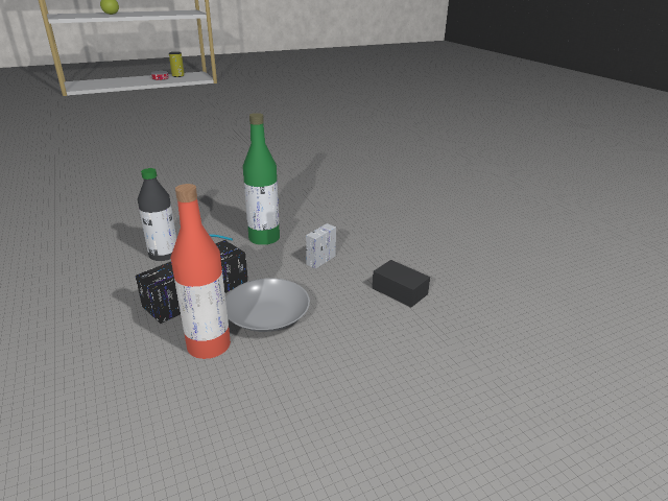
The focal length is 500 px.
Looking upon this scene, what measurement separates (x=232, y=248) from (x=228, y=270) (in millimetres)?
51

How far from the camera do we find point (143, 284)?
3.045 feet

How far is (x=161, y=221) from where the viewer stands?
3.562 feet

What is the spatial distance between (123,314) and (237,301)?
21.7 cm

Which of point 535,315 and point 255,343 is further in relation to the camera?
point 535,315

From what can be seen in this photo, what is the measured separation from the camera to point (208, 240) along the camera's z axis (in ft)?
2.555

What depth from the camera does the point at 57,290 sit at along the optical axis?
1027 mm

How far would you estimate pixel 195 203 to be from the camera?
0.747 metres

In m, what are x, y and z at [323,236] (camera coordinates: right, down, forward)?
(-0.024, -0.031, 1.091)

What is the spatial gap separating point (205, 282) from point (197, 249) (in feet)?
0.181

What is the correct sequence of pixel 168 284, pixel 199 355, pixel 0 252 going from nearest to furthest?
pixel 199 355 → pixel 168 284 → pixel 0 252

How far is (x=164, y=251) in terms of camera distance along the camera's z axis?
44.11 inches

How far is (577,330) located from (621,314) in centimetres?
11.8

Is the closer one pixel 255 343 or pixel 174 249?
pixel 174 249

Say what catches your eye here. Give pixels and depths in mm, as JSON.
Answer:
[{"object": "bowl", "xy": [266, 304], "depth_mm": 990}, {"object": "bottle", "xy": [157, 217], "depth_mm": 1077}]

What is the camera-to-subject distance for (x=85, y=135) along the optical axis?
1.895m

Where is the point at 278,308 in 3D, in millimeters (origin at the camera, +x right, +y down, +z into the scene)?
(-109, 113, 979)

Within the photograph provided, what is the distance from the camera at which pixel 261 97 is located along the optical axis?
242.6cm
